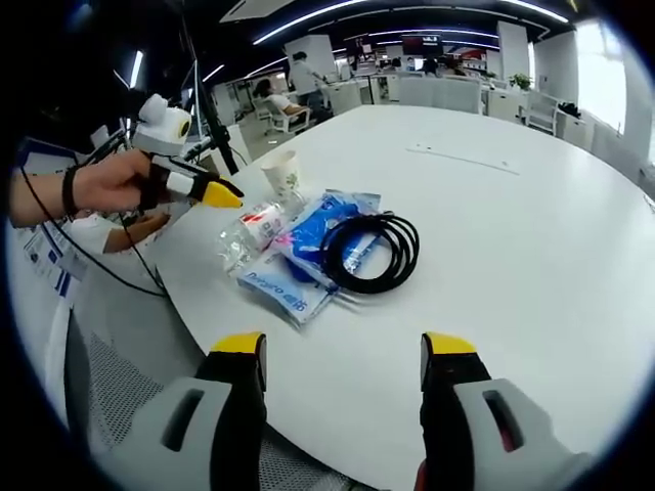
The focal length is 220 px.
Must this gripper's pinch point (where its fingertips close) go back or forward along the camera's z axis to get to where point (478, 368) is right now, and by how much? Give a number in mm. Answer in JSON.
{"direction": "back", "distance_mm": 67}

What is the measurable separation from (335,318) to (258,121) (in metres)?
5.08

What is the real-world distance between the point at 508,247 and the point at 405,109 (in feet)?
2.79

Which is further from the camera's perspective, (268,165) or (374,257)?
(268,165)

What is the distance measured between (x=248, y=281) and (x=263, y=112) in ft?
16.19

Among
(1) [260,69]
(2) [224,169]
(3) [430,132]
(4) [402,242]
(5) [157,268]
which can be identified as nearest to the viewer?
(4) [402,242]

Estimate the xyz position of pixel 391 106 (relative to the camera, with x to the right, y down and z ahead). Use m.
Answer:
(0.274, -0.664, 0.911)

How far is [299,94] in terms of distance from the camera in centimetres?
295.1

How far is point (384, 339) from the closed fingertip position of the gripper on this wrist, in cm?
8.3

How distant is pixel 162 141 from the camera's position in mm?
171

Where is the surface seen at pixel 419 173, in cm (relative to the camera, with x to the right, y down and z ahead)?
(16.2, -13.1, 39.1)

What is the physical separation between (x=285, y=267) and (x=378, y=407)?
0.647 ft

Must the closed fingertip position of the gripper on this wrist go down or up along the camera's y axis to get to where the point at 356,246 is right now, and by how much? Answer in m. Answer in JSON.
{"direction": "up", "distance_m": 0.048}

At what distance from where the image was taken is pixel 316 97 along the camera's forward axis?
301.8cm

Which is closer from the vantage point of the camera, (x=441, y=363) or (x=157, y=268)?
(x=441, y=363)

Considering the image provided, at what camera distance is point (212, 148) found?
614 millimetres

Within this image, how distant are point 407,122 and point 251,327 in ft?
2.52

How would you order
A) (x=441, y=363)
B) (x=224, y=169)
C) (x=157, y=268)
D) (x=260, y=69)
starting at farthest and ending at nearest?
1. (x=260, y=69)
2. (x=224, y=169)
3. (x=157, y=268)
4. (x=441, y=363)

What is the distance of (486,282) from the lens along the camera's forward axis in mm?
202

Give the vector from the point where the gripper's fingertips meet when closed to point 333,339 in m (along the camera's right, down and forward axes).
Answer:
(-0.015, 0.044, 0.073)

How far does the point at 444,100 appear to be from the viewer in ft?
2.79

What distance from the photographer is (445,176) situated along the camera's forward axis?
0.37 metres

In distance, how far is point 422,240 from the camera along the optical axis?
26.9 cm

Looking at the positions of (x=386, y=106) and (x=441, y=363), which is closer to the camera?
(x=441, y=363)

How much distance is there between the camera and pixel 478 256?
230 millimetres

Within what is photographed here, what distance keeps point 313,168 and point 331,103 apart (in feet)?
10.97

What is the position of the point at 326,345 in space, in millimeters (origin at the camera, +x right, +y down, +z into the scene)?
(-9, 105, 197)
